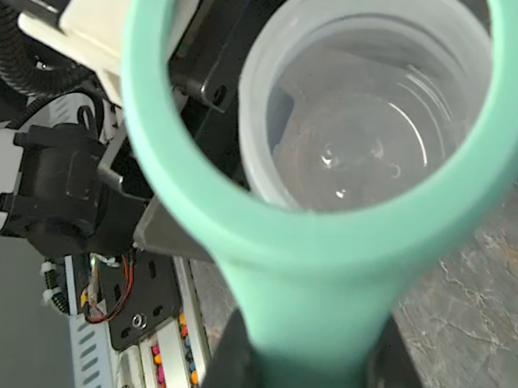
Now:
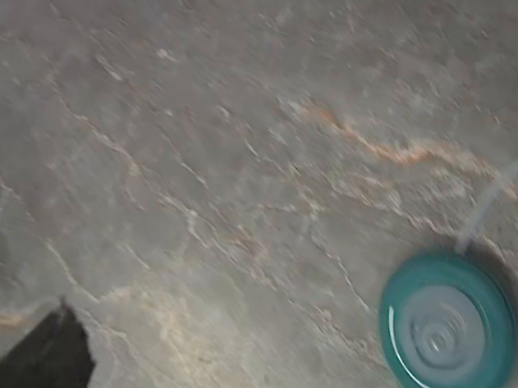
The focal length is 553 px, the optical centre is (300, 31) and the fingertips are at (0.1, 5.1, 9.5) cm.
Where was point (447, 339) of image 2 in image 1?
out of view
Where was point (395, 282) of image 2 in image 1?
out of view
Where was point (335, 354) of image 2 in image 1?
out of view
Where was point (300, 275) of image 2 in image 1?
out of view
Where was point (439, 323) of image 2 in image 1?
out of view
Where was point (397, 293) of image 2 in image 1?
out of view
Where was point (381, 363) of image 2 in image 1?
out of view
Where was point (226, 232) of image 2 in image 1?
[409, 332]
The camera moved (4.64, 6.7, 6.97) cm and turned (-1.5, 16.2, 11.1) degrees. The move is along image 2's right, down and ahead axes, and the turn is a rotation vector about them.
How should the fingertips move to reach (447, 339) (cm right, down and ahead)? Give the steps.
Same point in image 1: out of view, so can't triangulate
Depth ≈ 26.6 cm
Right of the camera ≈ 7.1 cm
Down from the camera ≈ 13.9 cm
Offset = (right, down, depth) - fingertips = (7.1, 13.9, 26.6) - (0.1, 5.1, 9.5) = (7.0, 8.8, 17.1) cm
Between the fingers? no
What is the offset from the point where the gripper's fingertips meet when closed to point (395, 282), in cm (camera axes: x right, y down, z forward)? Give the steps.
Same point in image 1: out of view, so can't triangulate
Depth ≈ 28.5 cm
Right of the camera ≈ 4.9 cm
Down from the camera ≈ 12.1 cm
Offset = (right, down, depth) - fingertips = (4.9, 12.1, 28.5) - (0.1, 5.1, 9.5) = (4.8, 7.0, 19.0) cm
Between the fingers? no
